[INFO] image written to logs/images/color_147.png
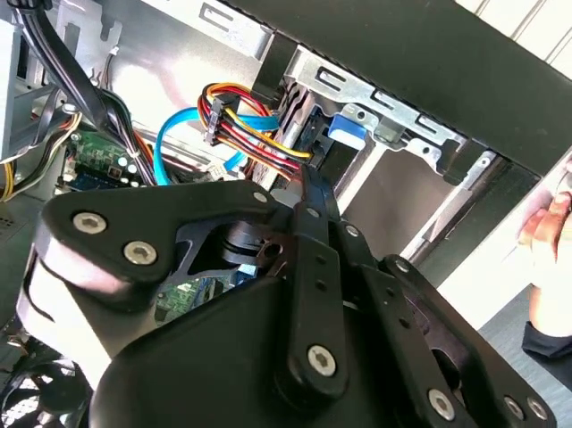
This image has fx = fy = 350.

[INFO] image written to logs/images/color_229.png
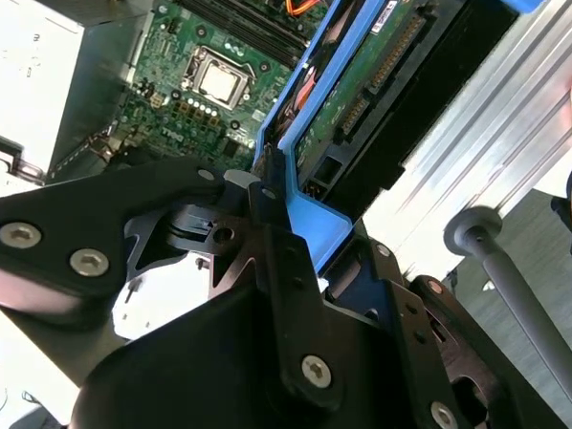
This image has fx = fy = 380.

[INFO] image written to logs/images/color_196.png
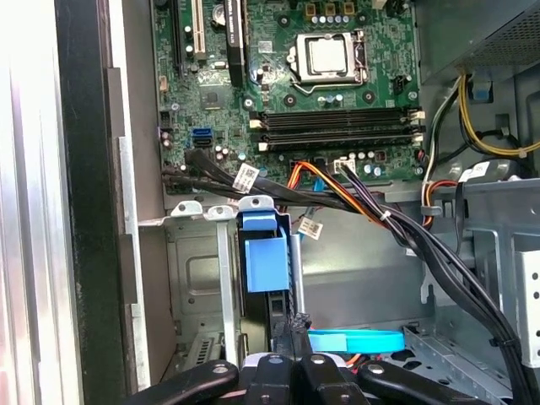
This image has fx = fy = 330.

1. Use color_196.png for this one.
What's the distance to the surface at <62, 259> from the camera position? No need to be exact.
about 31 cm
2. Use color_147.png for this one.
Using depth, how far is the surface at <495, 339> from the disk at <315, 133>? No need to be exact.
about 198 cm
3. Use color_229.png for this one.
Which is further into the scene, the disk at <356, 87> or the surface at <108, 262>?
the disk at <356, 87>
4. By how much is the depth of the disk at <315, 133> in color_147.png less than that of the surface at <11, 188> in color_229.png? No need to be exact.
15 cm
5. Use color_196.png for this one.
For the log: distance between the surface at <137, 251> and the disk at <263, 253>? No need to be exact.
about 6 cm
